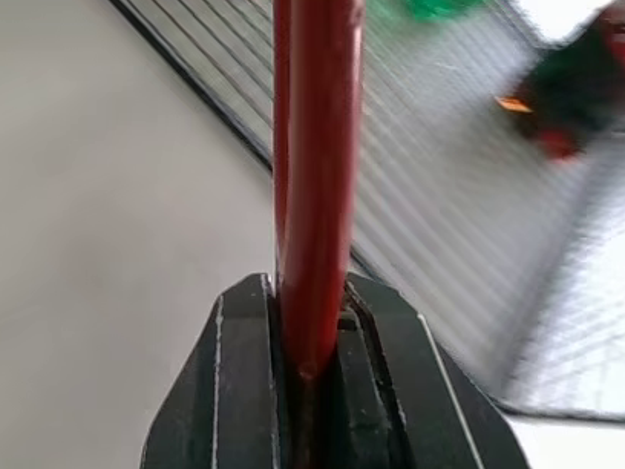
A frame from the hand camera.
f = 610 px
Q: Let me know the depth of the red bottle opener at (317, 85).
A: The red bottle opener at (317, 85) lies at roughly 2.4 in from the camera.
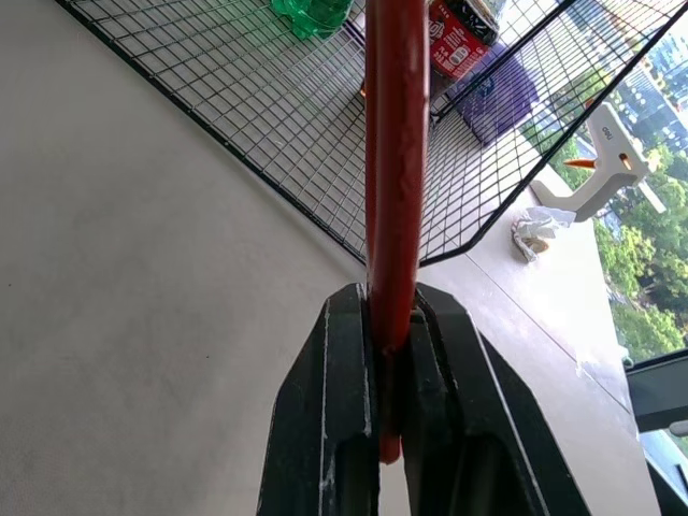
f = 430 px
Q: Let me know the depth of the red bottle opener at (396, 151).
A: The red bottle opener at (396, 151) lies at roughly 2.3 in from the camera.
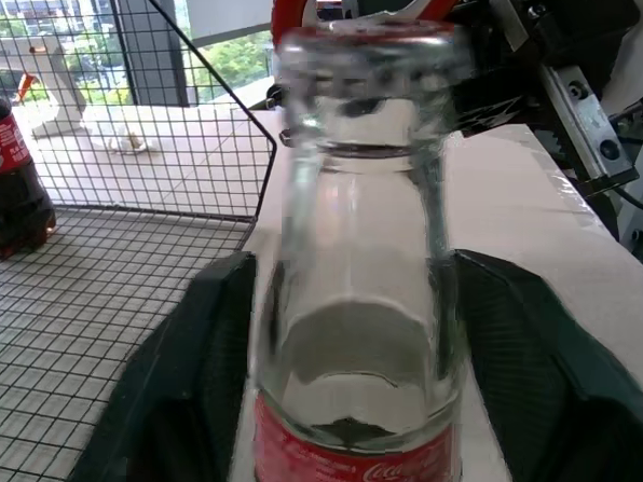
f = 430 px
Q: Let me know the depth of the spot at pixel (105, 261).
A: The spot at pixel (105, 261) lies at roughly 12.6 in from the camera.
